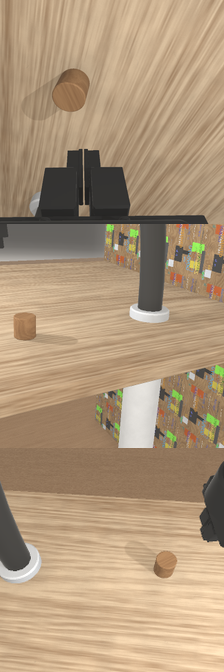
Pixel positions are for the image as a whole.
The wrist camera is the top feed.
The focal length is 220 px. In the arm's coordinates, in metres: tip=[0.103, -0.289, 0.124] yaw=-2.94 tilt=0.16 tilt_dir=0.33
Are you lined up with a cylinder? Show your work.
Cylinder: at (71, 90)
Spot straight below the gripper: (102, 62)
Error right in the picture ≈ -0.031 m
Error up in the picture ≈ -0.019 m
Picture right, in the arm's axes = (cos(yaw), sin(yaw)) = (cos(-2.94), sin(-2.94)) = (-0.980, -0.200)
Picture up, in the arm's axes = (-sin(yaw), cos(yaw)) = (0.200, -0.980)
Move = error right × picture right + error up × picture up = -0.031 × (-0.980, -0.200) + (-0.019) × (0.200, -0.980) = (0.027, 0.025) m
Target = tip + move = (0.103, -0.289) + (0.027, 0.025) = (0.130, -0.264) m
Distance to move = √(0.027² + 0.025²) = 0.037 m
Lined up (within 0.02 m)? 0.037 ≥ 0.02, so no
